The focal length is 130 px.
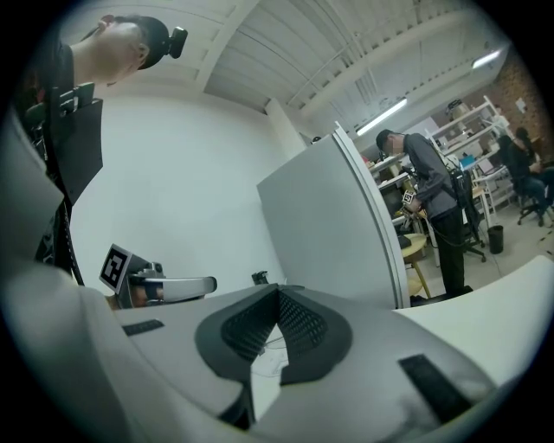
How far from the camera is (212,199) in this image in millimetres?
702

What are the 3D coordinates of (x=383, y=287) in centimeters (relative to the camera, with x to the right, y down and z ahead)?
(43.3, 27.3, 41.1)

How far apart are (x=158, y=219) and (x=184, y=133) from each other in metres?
0.64

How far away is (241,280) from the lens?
63.9cm

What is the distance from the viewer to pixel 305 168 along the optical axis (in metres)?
0.59

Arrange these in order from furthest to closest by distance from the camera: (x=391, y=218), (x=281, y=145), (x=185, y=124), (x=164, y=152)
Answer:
(x=391, y=218), (x=281, y=145), (x=185, y=124), (x=164, y=152)

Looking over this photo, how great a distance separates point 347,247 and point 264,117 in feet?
5.93

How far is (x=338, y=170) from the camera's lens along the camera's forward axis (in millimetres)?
498

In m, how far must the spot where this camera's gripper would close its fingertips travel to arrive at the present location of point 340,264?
0.53

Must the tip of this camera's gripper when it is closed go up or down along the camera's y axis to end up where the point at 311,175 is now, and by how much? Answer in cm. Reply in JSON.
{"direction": "up", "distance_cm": 25.9}

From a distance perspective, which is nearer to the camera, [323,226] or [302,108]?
[323,226]

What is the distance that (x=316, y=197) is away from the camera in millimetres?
570

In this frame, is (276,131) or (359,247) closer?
(359,247)

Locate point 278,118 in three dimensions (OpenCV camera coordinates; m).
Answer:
(0.030, -1.251, 1.394)

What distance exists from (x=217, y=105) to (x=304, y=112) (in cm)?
136.7

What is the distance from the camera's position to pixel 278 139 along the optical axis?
1.42 metres

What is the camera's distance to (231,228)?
71.4cm

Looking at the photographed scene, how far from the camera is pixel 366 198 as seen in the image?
443 mm

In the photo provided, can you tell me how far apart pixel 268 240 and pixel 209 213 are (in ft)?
1.29

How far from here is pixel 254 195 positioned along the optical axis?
903 mm

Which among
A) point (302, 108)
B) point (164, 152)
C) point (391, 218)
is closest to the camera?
point (164, 152)

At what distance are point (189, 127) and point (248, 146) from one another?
49.8 cm

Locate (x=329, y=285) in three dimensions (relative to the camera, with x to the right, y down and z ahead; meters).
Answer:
(0.252, 0.307, 0.560)

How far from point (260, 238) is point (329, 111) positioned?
2.51 metres

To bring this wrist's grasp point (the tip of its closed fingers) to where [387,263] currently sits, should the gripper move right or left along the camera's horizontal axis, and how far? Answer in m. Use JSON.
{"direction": "right", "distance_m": 0.435}

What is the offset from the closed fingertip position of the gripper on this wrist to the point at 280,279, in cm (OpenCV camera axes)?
(3.8, 32.3, 67.9)
